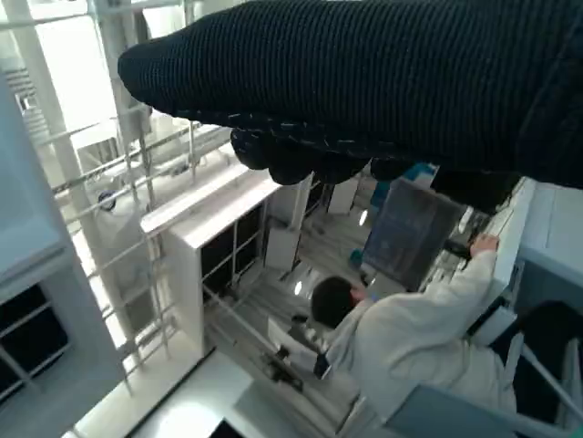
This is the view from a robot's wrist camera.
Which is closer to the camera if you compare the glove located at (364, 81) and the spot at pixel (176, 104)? the glove located at (364, 81)
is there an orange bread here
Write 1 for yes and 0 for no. 0
